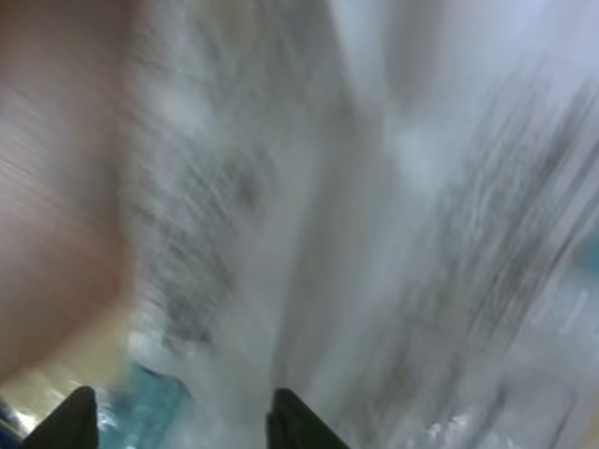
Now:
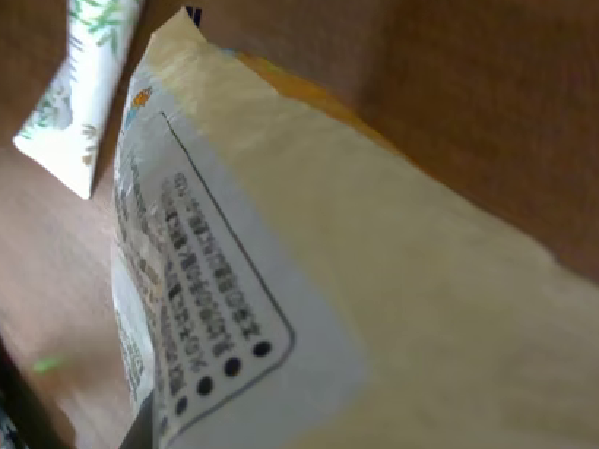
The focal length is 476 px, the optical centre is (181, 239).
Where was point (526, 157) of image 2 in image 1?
out of view
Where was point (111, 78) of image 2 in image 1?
out of view
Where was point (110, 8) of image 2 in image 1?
out of view
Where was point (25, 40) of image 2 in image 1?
out of view
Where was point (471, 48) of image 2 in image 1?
out of view
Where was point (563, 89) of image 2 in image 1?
out of view
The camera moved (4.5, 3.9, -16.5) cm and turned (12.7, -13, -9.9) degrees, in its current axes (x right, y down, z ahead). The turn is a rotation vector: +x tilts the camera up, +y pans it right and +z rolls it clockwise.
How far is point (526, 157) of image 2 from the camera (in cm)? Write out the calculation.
Same point in image 1: out of view, so can't triangulate
Depth ~ 17.9 cm
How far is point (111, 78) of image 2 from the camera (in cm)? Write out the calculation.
Same point in image 1: out of view, so can't triangulate
Depth ~ 30.8 cm
